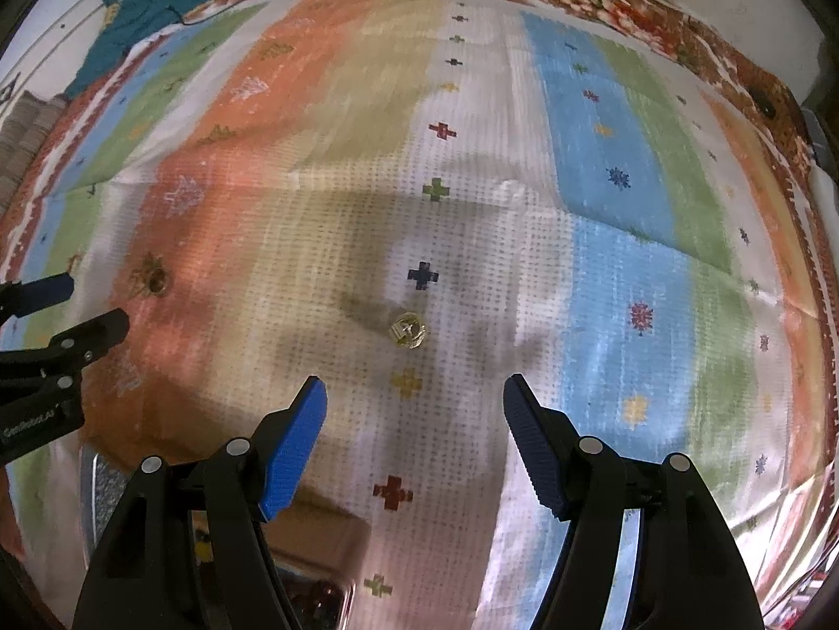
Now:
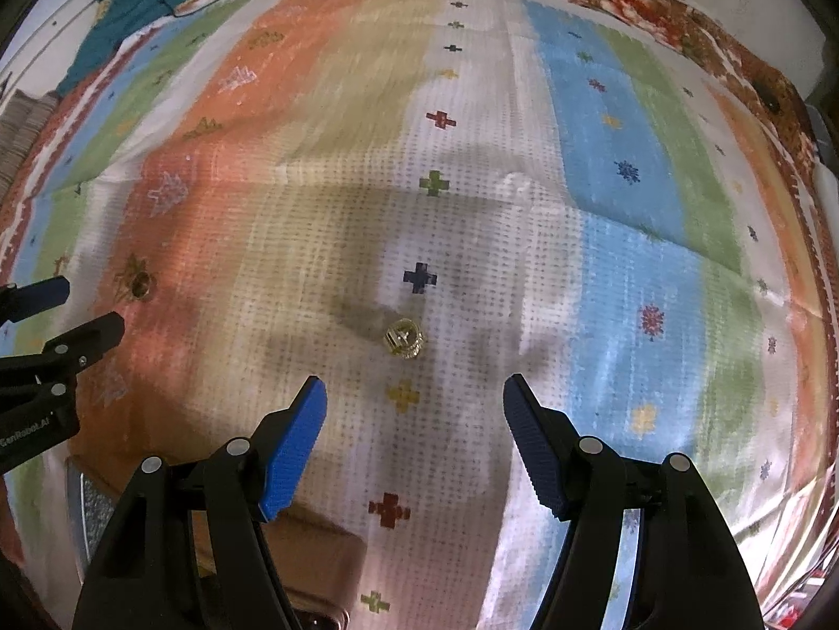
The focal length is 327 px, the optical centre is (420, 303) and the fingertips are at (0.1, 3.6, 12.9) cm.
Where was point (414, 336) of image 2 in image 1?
[417, 328]
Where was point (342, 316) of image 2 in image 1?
[350, 311]
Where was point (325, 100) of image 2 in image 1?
[334, 111]
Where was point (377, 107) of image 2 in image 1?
[383, 118]
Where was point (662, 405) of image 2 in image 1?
[653, 396]
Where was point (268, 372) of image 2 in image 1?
[281, 362]
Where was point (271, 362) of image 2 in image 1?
[284, 353]
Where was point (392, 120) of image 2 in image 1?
[398, 131]
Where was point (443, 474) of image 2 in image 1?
[444, 457]
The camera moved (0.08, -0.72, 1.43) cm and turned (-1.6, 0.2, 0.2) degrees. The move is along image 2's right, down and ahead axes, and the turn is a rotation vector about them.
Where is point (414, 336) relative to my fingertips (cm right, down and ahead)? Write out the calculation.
Match in image 1: (417, 328)
Lens distortion: small
With the camera's turn undone = (417, 328) rotated by (1.6, -0.2, -0.2) degrees = (416, 319)
Parallax in y = 319 − 336 = -17 px
Pixels from centre = 319 − 303 = 16 px
Depth = (focal length × move down − pixels from centre × move ahead) / parallax = (327 × (-0.72) − 16 × 1.43) / (-17) = (-235.44 − 22.88) / (-17) = -258.32 / (-17) = 15.2 cm
Right of the camera = (x − centre x) × depth / focal length = (414 − 420) × 15.2 / 327 = -0.3 cm
Down from the camera = (y − centre y) × depth / focal length = (336 − 303) × 15.2 / 327 = 1.5 cm
From the fingertips = (right, down, depth) − fingertips = (-0.3, 1.5, 15.2) − (0.1, 3.6, 12.9) = (-0.4, -2.1, 2.3) cm
If I closed now, would that point be between the fingertips? no
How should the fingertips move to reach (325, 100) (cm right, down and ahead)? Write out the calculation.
Match in image 1: (334, 111)
Lens distortion: too large to triangulate
Depth ≈ 19.8 cm
Right of the camera ≈ -6.9 cm
Down from the camera ≈ -14.8 cm
From the fingertips = (right, down, depth) − fingertips = (-6.9, -14.8, 19.8) − (0.1, 3.6, 12.9) = (-7.0, -18.4, 6.9) cm
If I closed now, would that point be between the fingertips? no
